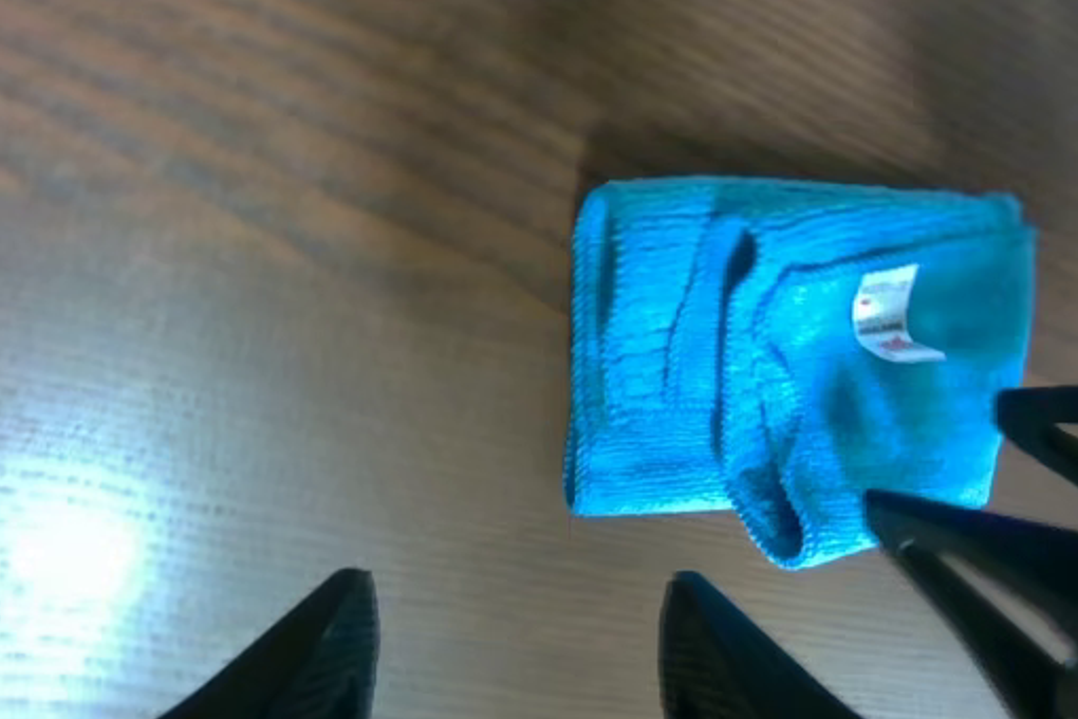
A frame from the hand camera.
**Give me the depth of the cloth seen at (745, 415). [cm] Tell me briefly.**
The estimated depth of the cloth seen at (745, 415) from the camera is 21.4 centimeters.

**Is the breadth of the cloth seen at (745, 415) smaller than 30 centimeters?**
yes

